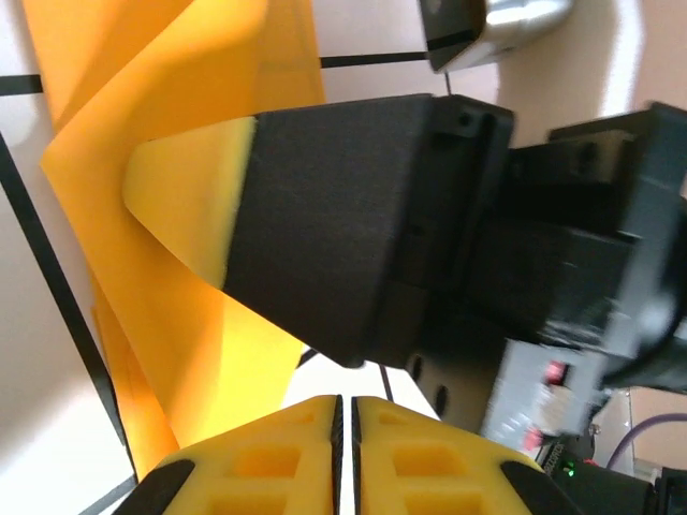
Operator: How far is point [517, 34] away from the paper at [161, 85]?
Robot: About 93 millimeters apart.
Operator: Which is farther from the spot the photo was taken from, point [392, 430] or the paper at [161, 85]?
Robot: It would be the paper at [161, 85].
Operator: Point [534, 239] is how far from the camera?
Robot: Close to 74 millimeters.
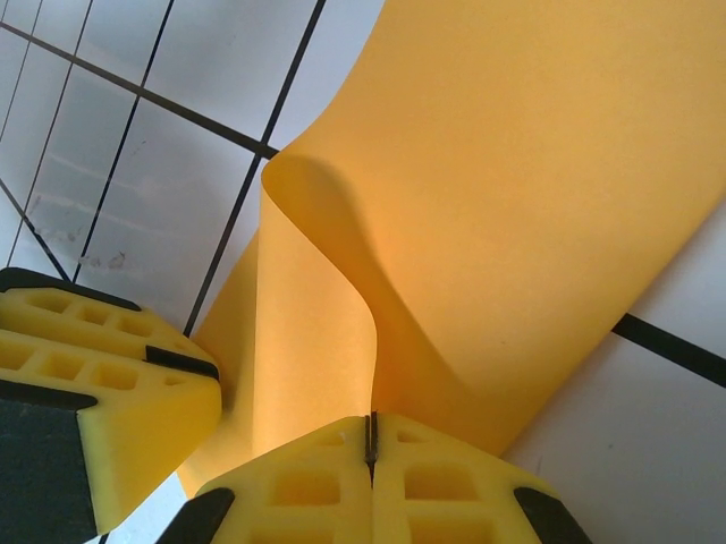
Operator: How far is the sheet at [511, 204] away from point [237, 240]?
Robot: About 88 millimeters apart.
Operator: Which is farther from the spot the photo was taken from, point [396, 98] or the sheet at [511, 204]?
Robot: It would be point [396, 98].
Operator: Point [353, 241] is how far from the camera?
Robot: Close to 109 millimeters.
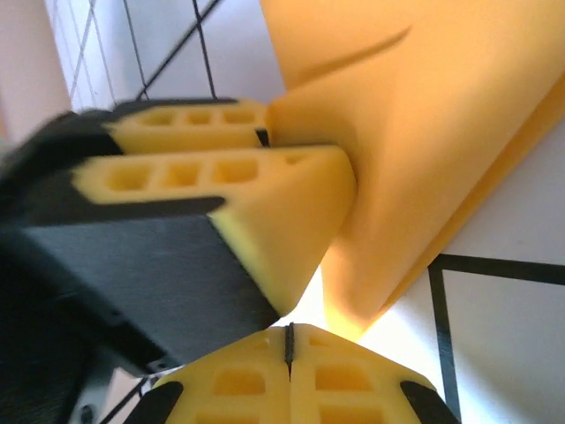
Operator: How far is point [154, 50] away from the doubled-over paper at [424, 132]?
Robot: About 192 millimeters apart.
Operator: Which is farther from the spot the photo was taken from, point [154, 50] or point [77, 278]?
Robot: It would be point [154, 50].
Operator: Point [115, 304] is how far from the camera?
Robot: Close to 76 millimeters.
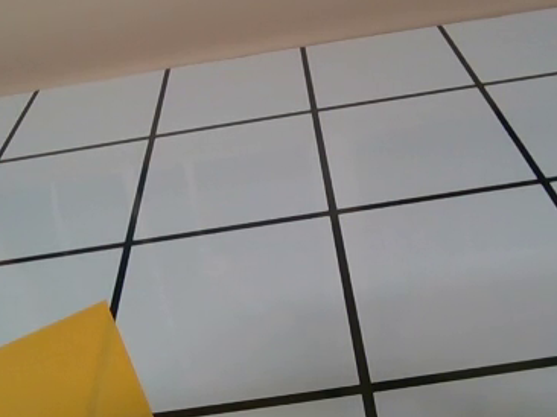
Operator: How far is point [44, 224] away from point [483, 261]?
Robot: About 219 millimeters apart.
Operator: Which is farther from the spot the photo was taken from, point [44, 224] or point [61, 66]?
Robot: It would be point [61, 66].
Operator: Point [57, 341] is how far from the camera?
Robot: Close to 248 millimeters.
